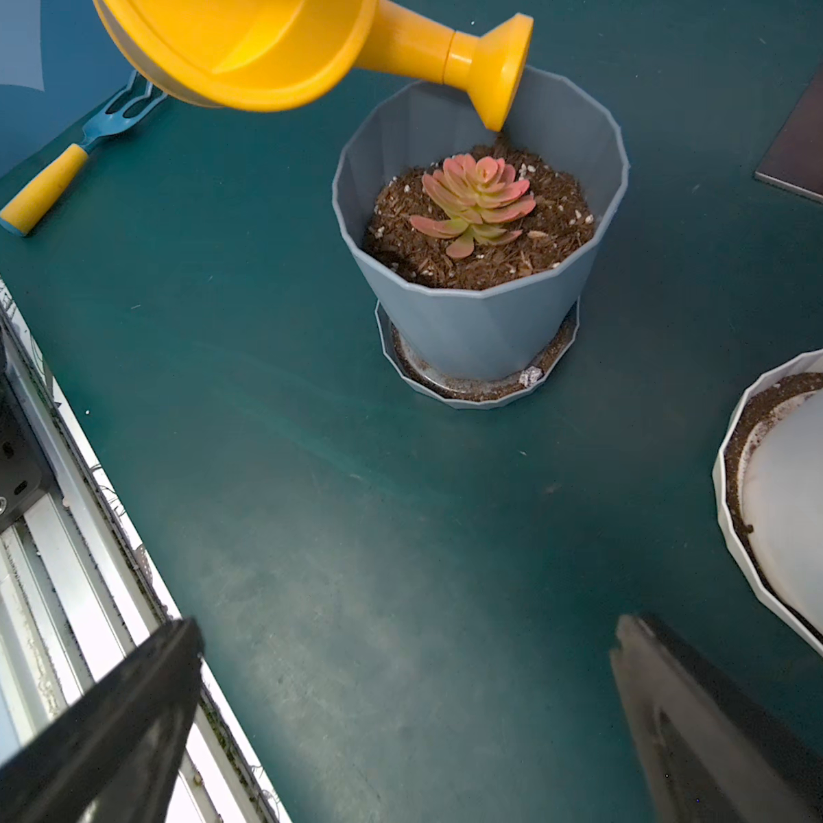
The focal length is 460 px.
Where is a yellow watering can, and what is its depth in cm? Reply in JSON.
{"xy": [255, 50], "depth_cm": 16.1}
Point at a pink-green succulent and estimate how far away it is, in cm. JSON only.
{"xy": [476, 197], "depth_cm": 24.9}
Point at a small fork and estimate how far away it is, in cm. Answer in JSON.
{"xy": [70, 166], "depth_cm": 47.1}
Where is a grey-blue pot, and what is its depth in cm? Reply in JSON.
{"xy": [483, 320], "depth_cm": 21.7}
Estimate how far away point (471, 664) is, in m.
0.254
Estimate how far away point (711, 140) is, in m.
0.368
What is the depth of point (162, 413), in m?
0.351
